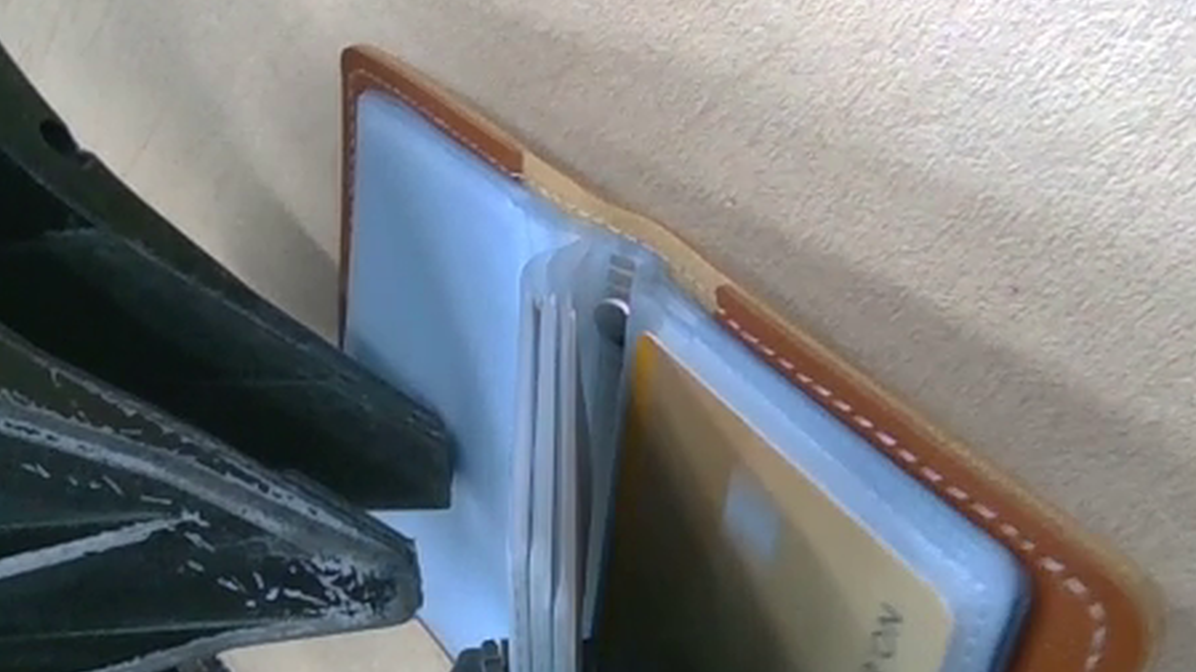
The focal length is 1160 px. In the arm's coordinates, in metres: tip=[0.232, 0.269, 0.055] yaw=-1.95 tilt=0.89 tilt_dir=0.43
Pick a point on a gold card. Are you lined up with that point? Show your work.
Gold card: pixel (768, 620)
Spot straight below the gripper: (746, 539)
Offset right in the image ~ 0.028 m
Offset up in the image ~ 0.008 m (as if seen from straight overhead; perspective puts the point's pixel below the landing spot)
Image right, in the arm's axes = (cos(yaw), sin(yaw)) = (cos(-1.95), sin(-1.95)) = (-0.370, -0.929)
Image up, in the arm's axes = (-sin(yaw), cos(yaw)) = (0.929, -0.370)
Move = offset right * image right + offset up * image up = 0.028 * (-0.370, -0.929) + 0.008 * (0.929, -0.370) = (-0.003, -0.029) m
New position = tip + move = (0.232, 0.269) + (-0.003, -0.029) = (0.229, 0.240) m
Length of the move = sqrt((-0.003)**2 + (-0.029)**2) = 0.029 m
Lined up (within 0.02 m)? 0.029 >= 0.02, so no
